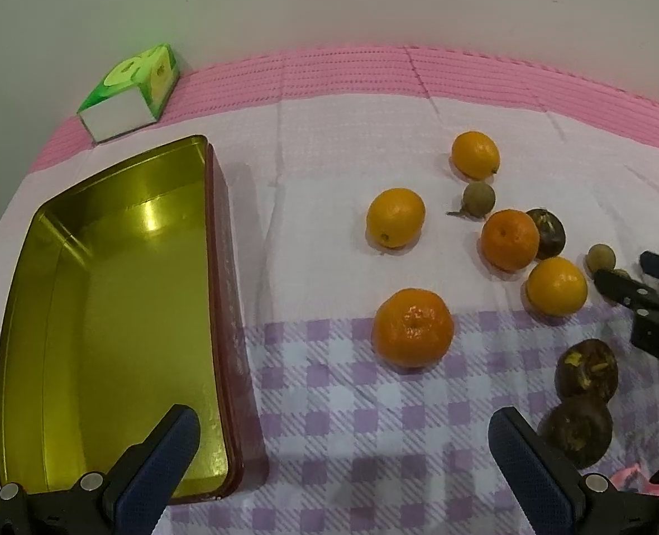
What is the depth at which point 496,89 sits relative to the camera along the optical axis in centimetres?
33.9

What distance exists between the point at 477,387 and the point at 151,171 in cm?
27.7

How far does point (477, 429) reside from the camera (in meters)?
0.156

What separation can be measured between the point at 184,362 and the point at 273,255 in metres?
0.089

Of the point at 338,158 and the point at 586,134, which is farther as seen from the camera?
the point at 586,134

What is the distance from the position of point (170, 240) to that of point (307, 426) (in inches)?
6.55

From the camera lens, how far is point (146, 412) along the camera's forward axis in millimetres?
172

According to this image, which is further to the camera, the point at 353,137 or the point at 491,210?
the point at 353,137

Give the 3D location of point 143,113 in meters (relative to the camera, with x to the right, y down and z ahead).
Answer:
(-0.216, -0.186, 0.330)

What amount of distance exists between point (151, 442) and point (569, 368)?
8.01 inches

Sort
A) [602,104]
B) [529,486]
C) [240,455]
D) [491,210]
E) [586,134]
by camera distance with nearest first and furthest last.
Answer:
[529,486] < [240,455] < [491,210] < [586,134] < [602,104]

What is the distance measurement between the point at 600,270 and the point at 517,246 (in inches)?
3.13

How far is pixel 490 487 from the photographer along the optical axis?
0.450 ft

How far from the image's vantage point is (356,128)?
294mm

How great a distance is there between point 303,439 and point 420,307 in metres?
0.091

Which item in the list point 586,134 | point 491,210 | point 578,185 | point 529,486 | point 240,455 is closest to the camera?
point 529,486

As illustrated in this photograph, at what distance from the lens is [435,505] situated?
0.136 m

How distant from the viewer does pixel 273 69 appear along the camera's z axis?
38.4 centimetres

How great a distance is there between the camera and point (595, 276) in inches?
7.63

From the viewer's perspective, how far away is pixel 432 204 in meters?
0.239

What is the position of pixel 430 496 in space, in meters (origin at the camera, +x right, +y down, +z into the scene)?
(0.051, 0.114, 0.139)

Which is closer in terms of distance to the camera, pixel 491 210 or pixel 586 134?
pixel 491 210

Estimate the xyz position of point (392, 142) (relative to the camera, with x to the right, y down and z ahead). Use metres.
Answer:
(0.053, -0.109, 0.279)
